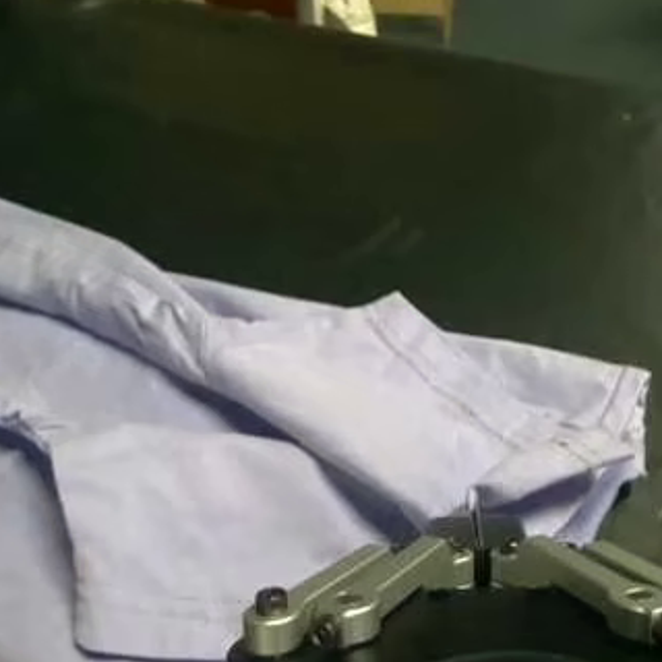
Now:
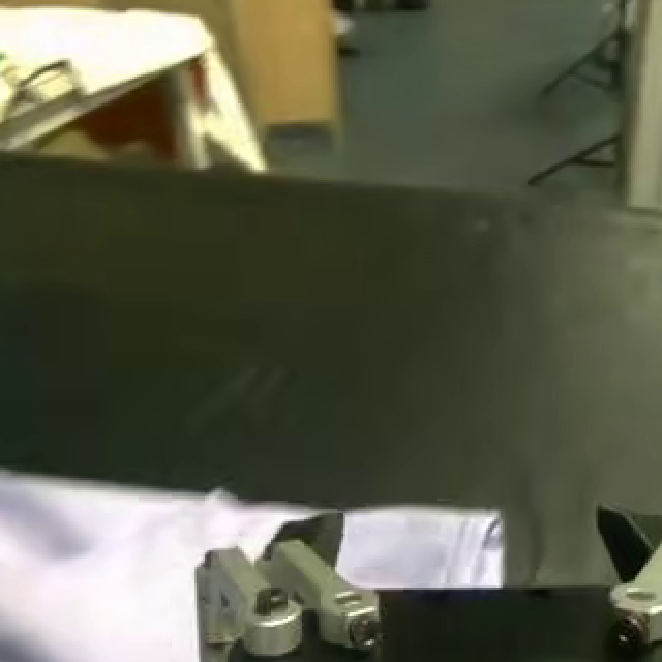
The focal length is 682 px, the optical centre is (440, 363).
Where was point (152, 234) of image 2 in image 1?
[295, 88]
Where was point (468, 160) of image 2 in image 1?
[581, 73]
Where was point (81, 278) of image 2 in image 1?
[228, 121]
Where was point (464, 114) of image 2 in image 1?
[582, 24]
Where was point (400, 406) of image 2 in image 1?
[538, 278]
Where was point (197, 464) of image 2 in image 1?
[341, 303]
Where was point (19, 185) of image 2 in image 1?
[166, 28]
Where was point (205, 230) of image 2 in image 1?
[347, 90]
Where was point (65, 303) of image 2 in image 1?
[213, 143]
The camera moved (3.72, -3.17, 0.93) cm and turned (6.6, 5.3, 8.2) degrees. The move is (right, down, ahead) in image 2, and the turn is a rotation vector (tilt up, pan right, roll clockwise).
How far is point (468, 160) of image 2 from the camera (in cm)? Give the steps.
Same point in image 1: (581, 73)
Lens distortion: small
Without the rotation = (581, 73) rotated by (-6.6, -5.3, -8.2) degrees = (477, 153)
Disparity in x = 477 − 468 = 9 px, too small to triangulate
Depth ≈ 259.8 cm
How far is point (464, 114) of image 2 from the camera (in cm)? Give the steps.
Same point in image 1: (582, 24)
Lens distortion: small
Without the rotation = (582, 24) rotated by (-6.6, -5.3, -8.2) degrees = (471, 109)
Disparity in x = 471 − 464 = 7 px, too small to triangulate
Depth ≈ 296.8 cm
